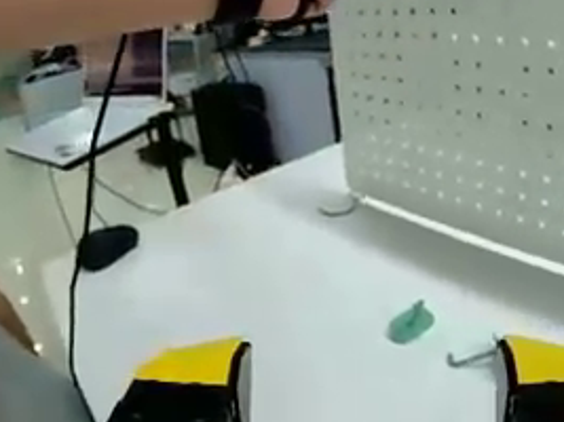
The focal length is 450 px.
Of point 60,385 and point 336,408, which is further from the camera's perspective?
point 60,385

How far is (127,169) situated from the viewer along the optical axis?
3.257 meters

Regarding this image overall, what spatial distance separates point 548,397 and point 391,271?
39.9 cm

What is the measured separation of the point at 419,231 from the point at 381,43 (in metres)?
0.229

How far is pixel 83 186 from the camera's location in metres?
3.122

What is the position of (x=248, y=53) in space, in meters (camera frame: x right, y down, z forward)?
(-0.233, -0.969, 2.672)

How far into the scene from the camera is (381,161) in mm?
551

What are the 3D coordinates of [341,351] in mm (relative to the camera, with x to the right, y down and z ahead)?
(47, 124, 376)

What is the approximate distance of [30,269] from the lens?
216.0 cm

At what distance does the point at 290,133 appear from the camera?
8.734 ft

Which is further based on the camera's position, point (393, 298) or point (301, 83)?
point (301, 83)

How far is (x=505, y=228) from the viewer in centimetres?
42.9

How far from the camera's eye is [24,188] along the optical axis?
10.727ft

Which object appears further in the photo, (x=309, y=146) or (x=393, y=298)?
(x=309, y=146)

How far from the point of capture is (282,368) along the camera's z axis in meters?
0.370

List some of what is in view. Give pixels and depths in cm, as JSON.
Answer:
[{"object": "loose green hook plate", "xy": [412, 323], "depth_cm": 37.4}, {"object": "small metal hook", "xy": [461, 361], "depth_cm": 32.8}]

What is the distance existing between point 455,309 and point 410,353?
2.74 inches

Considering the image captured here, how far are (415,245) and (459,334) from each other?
0.155 metres
